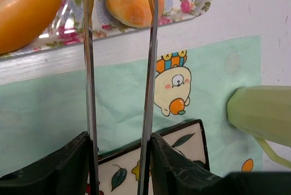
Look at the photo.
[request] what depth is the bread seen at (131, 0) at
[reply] 0.216 m
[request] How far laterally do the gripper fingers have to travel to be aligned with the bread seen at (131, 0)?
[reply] 0.008 m to the right
